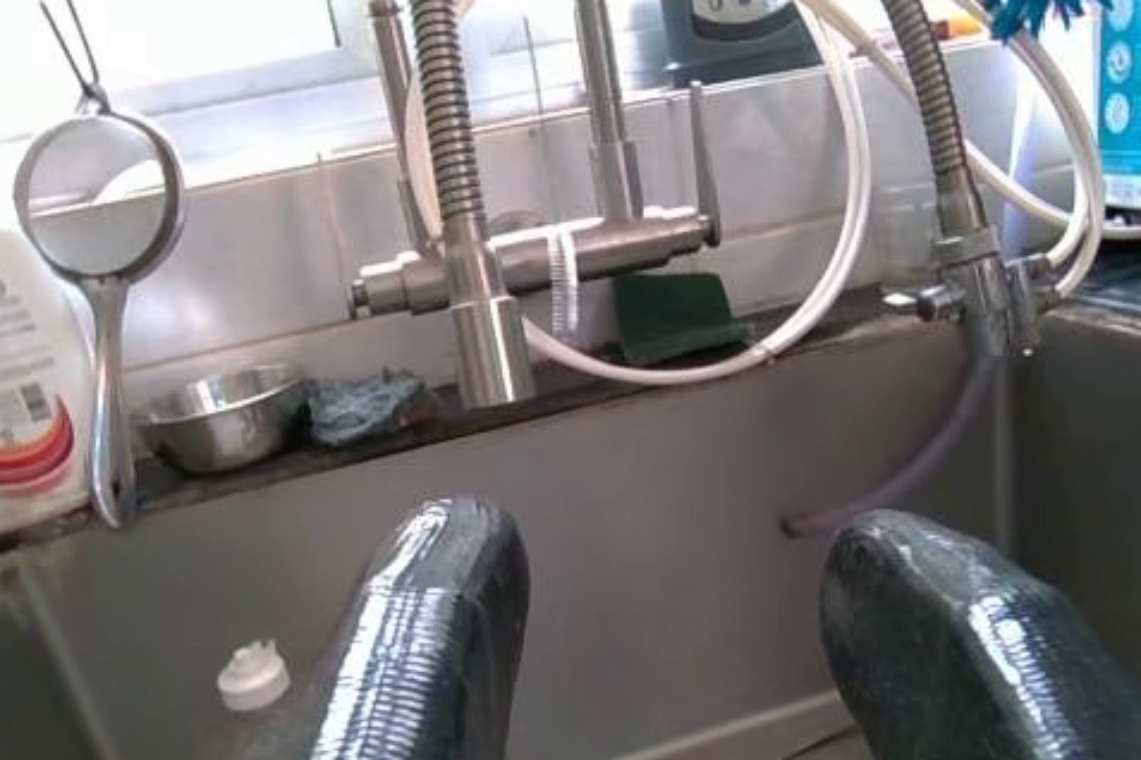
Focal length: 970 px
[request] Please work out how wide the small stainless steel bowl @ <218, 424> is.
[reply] 3.0 in, roughly.
